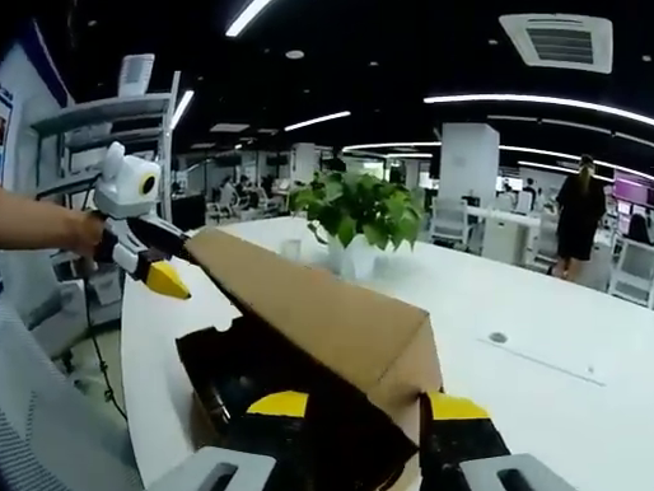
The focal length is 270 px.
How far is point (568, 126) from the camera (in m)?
3.616
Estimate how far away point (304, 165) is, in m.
5.802
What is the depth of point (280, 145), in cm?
575.5
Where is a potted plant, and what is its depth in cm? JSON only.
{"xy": [365, 213], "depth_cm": 67.8}
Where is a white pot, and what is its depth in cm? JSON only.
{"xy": [354, 262], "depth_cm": 75.5}
